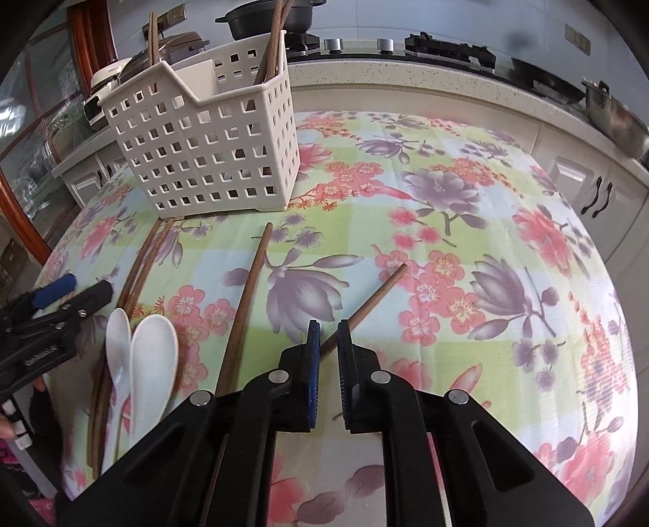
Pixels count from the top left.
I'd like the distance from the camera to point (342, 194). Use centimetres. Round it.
22 cm

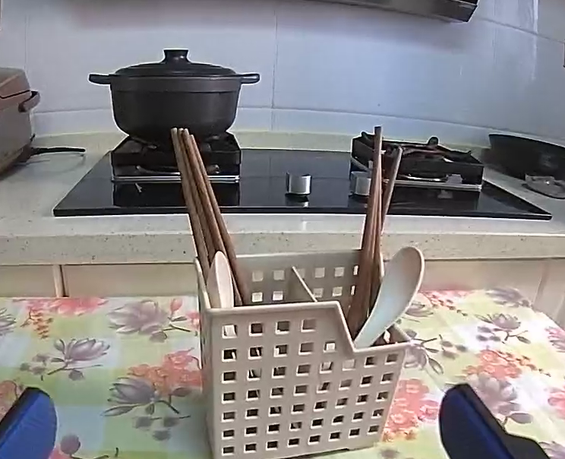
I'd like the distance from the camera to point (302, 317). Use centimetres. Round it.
29 cm

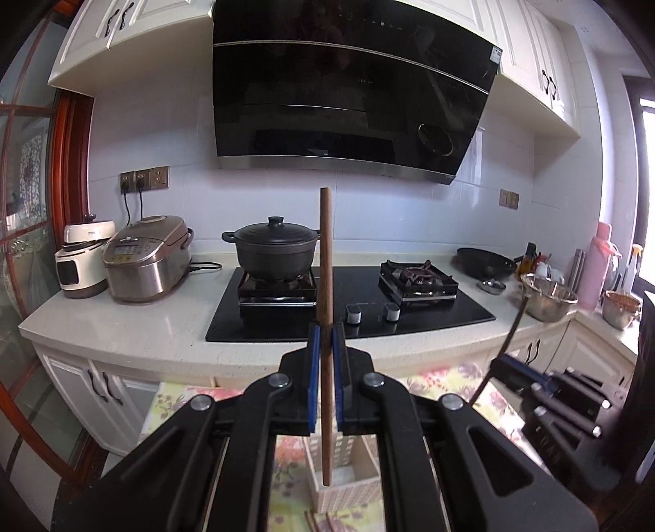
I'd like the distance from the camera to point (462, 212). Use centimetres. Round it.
107 cm

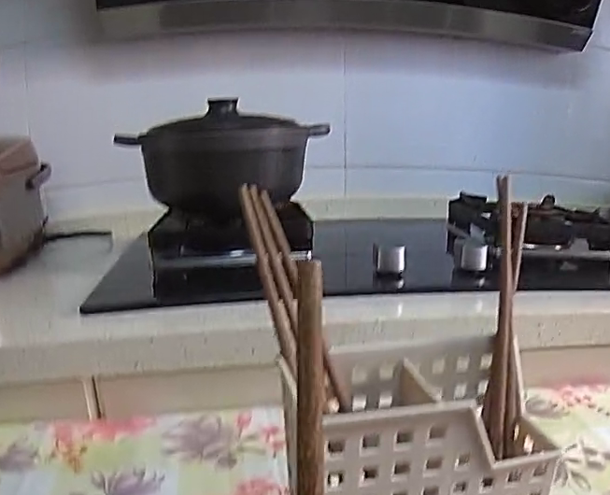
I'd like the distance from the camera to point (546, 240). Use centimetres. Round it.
80 cm

